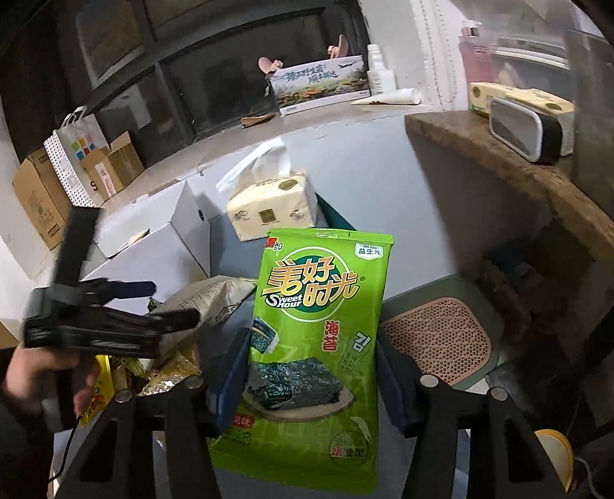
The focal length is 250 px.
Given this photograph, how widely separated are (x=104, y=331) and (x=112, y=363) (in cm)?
20.0

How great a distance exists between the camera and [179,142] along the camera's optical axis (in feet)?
3.01

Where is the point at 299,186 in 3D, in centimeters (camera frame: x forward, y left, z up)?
(36.4, 1.2, 9.4)

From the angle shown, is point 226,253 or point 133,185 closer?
point 226,253

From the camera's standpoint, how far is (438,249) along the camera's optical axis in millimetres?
726

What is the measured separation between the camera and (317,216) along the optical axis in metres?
0.45

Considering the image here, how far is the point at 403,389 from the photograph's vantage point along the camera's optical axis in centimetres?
6.8

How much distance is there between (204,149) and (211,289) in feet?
1.76

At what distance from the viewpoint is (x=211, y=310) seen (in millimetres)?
266

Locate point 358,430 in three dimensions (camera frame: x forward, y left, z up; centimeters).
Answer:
(7.9, -2.1, -7.2)

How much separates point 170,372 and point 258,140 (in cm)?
46.7

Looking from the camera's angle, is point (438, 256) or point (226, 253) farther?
point (438, 256)

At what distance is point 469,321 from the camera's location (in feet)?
2.46

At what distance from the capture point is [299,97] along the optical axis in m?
0.68

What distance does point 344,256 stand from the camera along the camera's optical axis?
0.12m

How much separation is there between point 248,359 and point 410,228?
2.148ft

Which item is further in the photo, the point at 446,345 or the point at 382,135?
the point at 446,345
